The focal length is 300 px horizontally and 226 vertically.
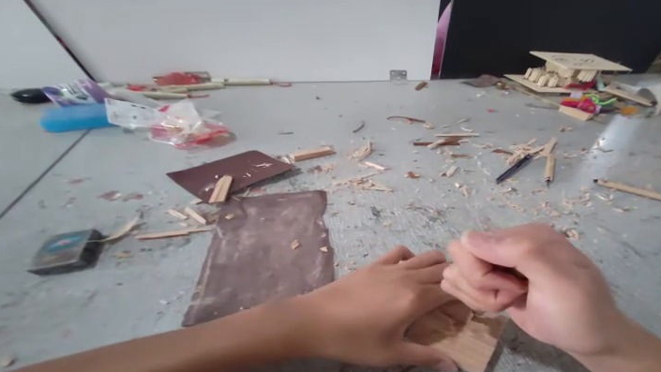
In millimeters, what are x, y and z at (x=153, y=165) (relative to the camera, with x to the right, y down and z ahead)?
(-255, -34, 564)

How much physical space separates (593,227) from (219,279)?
1.474 feet

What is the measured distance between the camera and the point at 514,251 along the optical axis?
0.117 meters

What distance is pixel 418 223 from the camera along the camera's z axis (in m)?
0.367

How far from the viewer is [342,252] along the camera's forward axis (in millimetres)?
339

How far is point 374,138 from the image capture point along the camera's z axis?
1.958 ft

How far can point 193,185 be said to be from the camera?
0.498 m

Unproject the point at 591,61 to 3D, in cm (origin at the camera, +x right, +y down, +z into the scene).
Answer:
(72.8, -47.9, 77.8)

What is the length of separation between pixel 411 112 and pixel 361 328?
0.640 m

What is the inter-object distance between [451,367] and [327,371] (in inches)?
3.89

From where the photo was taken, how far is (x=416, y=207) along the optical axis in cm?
39.8

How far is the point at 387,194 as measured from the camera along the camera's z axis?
43.2 centimetres

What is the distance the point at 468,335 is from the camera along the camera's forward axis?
211 mm

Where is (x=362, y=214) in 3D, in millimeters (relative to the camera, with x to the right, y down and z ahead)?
(42, 48, 397)

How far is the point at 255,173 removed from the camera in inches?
19.93

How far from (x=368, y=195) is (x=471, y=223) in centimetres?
15.4
